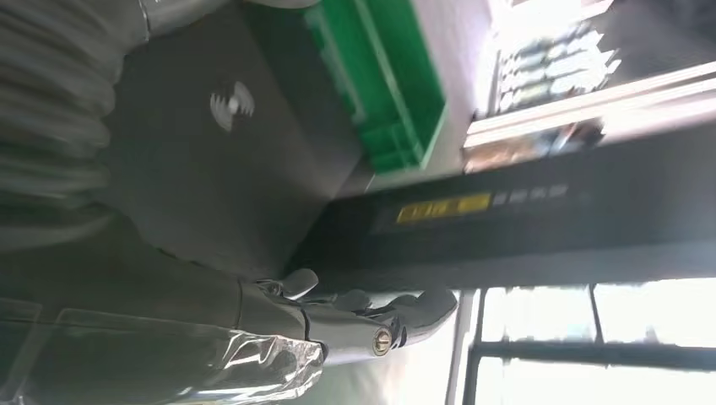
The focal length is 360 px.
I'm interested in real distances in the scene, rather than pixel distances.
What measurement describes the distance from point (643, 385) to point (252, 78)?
110.22 inches

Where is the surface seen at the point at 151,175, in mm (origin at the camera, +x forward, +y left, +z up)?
(281, 160, 25)

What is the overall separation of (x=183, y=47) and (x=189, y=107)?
0.056 m

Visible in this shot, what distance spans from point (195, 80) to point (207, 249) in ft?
0.508

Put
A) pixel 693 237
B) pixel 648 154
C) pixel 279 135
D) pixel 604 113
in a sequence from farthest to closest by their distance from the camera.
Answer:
pixel 604 113 → pixel 279 135 → pixel 648 154 → pixel 693 237

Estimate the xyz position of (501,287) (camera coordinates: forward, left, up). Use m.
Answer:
(0.283, -0.113, -0.063)

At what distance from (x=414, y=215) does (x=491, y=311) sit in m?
2.743

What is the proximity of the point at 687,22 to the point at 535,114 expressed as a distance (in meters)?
1.329

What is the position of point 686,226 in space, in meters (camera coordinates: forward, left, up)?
(0.225, -0.206, -0.012)

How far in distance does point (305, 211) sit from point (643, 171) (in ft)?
1.073

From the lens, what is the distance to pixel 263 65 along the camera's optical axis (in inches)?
16.41

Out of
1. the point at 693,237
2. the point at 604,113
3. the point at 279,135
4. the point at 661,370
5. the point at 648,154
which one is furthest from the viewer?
the point at 604,113

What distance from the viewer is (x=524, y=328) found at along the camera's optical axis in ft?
8.615

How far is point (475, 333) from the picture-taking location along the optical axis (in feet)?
9.027

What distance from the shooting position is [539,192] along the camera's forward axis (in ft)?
1.024

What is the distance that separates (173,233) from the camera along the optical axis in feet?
0.947

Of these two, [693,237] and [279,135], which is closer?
[693,237]

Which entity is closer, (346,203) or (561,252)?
(561,252)

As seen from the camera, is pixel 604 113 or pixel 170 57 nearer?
pixel 170 57

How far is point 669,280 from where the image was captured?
0.766ft

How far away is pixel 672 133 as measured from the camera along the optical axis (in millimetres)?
301

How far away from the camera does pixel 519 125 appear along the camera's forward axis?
3.506 meters

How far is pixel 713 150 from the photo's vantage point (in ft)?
0.874
